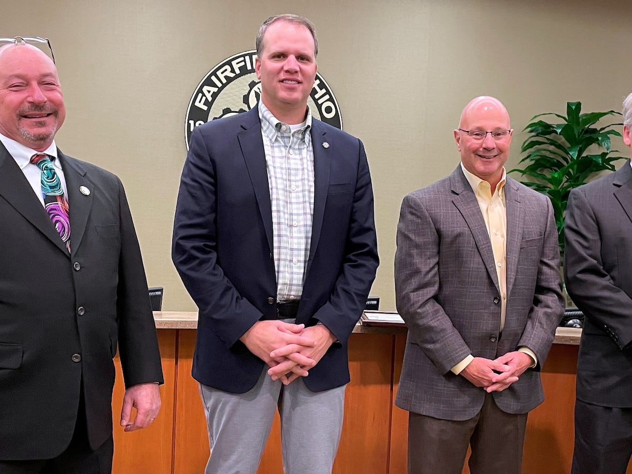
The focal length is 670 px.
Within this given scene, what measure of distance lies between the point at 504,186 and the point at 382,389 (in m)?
0.95

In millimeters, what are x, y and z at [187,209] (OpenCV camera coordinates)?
(-371, -79, 1942)

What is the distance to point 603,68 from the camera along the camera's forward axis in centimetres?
500

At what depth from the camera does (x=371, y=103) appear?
4.76 meters

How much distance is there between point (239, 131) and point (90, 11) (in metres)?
2.98

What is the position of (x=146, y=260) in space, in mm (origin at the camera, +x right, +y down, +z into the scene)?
(-1167, 165, 4617)

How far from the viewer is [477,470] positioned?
2.24m

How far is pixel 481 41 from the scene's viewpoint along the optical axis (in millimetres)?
4876

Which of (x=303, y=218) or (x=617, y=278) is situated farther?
(x=617, y=278)

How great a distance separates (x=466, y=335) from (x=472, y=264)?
234 mm

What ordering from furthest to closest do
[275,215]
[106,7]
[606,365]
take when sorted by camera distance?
[106,7], [606,365], [275,215]

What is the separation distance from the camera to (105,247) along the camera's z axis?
67.8 inches

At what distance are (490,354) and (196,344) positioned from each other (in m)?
0.95

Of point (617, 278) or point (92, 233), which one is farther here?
point (617, 278)

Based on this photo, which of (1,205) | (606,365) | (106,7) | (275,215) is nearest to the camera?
(1,205)

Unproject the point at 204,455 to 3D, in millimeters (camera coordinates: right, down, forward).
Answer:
(-440, 863, 2650)

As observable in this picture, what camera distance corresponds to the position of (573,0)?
494 centimetres

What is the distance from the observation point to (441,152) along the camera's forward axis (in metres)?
4.87

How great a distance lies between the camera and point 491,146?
2.24 metres

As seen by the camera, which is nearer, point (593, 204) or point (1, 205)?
point (1, 205)

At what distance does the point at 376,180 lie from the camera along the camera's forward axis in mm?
4818

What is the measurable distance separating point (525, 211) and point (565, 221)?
0.86ft

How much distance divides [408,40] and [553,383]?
2907mm
